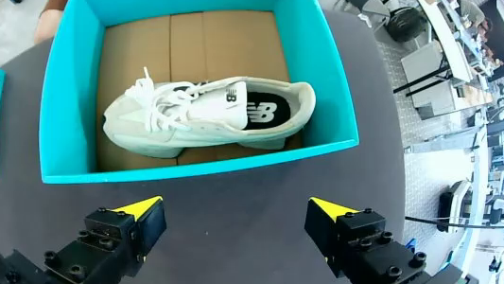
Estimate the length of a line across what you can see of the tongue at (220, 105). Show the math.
Physical size ≈ 6.2 cm
Edge pixels: (191, 105), (246, 105)
Apparent size = 246 − 191 = 55 px
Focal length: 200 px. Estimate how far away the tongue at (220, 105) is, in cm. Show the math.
Depth = focal length × physical size / apparent size = 200 × 6.2 / 55 = 22.5 cm
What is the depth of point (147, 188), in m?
0.288
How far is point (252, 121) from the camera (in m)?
0.280
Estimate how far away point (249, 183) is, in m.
0.312
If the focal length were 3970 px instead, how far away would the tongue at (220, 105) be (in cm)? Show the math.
Depth = focal length × physical size / apparent size = 3970 × 6.2 / 55 = 447.5 cm
